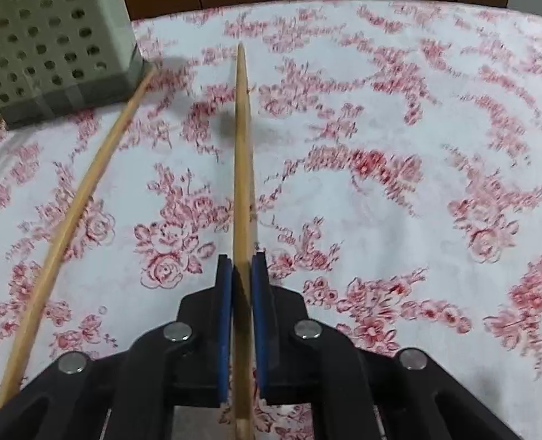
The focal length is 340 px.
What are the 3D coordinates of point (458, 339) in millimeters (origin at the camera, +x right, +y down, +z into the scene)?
(76, 50, 118)

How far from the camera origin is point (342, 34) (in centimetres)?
25.6

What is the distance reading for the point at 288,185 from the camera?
0.546ft

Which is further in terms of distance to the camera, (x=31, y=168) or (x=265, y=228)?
(x=31, y=168)

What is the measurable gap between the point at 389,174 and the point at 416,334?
82mm

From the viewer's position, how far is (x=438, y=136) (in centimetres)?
18.1

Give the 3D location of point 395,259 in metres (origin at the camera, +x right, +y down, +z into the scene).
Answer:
(0.054, 0.018, 0.140)

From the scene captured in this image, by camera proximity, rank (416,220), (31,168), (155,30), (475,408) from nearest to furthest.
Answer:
(475,408) < (416,220) < (31,168) < (155,30)

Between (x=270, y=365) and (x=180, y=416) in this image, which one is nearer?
(x=270, y=365)

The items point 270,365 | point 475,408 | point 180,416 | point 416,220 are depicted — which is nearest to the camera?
point 475,408

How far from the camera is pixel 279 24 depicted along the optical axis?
27.0cm

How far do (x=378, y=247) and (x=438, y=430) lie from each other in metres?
0.097

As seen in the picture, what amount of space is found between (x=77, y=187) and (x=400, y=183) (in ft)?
0.580

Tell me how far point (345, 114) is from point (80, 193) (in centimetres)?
15.9

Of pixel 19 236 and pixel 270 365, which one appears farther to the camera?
pixel 19 236

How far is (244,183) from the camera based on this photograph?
0.155 m

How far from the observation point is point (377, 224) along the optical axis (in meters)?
0.150

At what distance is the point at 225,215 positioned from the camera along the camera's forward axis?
0.159m

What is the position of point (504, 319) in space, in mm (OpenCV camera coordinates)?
(101, 46, 118)

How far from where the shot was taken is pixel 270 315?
0.295 ft

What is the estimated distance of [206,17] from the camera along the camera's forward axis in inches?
11.39

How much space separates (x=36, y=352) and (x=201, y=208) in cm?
10.7

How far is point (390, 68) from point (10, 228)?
0.909ft
